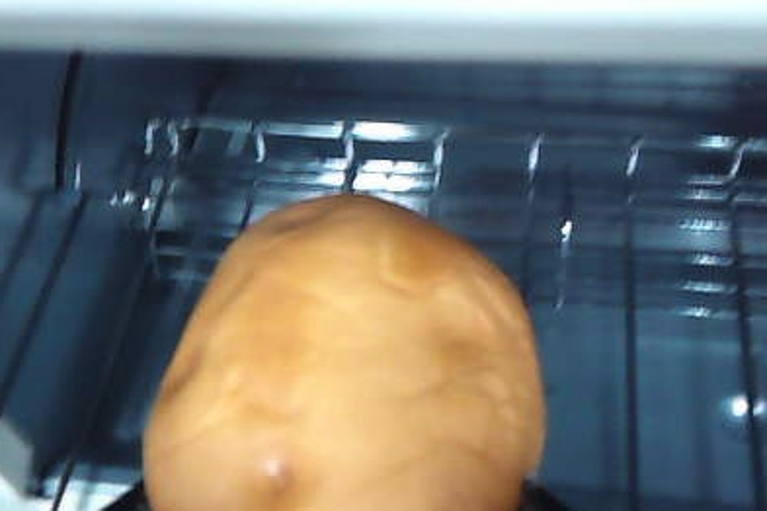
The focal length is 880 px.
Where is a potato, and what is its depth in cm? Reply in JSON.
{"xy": [348, 463], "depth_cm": 10.4}
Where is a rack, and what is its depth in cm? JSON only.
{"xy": [725, 279], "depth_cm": 26.0}
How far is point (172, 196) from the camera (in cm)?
27.7
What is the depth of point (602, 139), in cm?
27.5
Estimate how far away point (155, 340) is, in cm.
25.8
